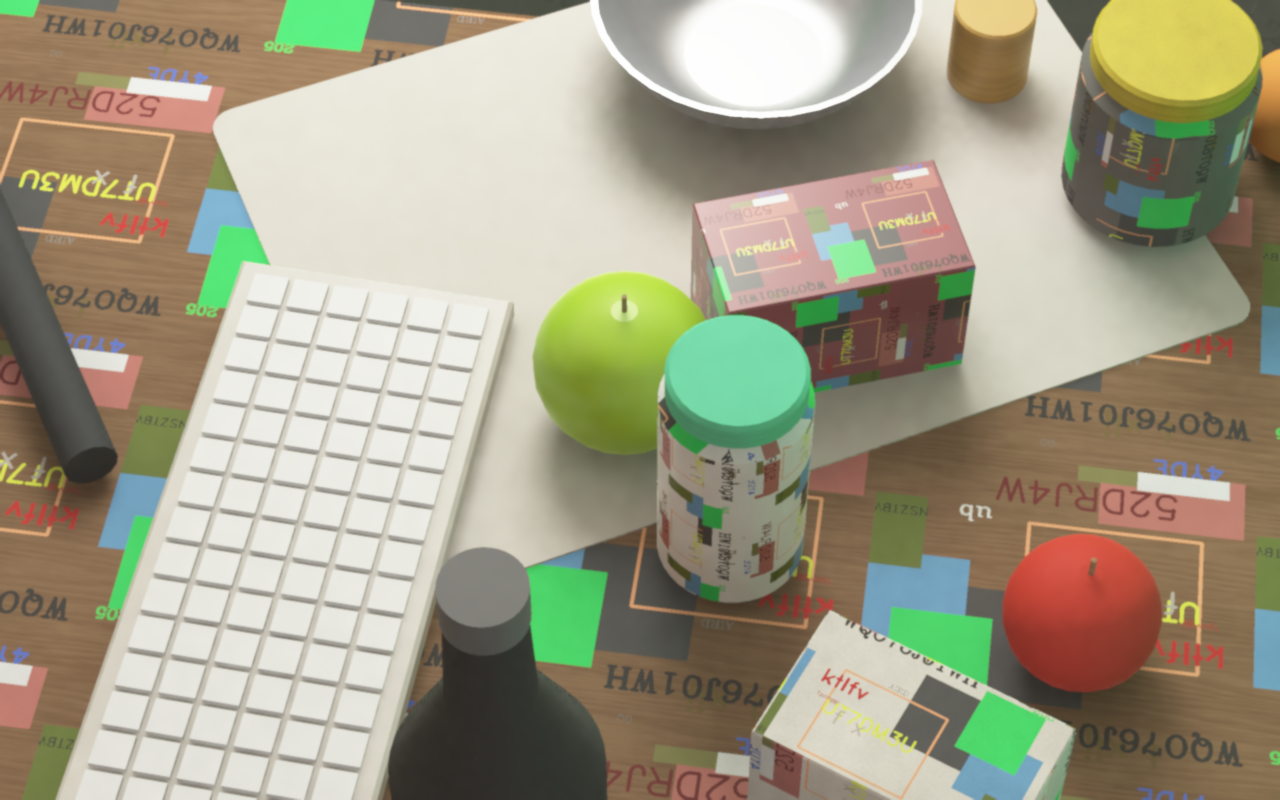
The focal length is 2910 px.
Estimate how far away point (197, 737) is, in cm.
121.0
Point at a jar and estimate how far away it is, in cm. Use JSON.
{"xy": [1162, 118], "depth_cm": 131.1}
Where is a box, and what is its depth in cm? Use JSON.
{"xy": [843, 271], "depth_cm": 128.4}
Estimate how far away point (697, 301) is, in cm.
134.5
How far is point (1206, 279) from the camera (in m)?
1.374
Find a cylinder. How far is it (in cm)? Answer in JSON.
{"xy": [991, 48], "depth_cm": 140.6}
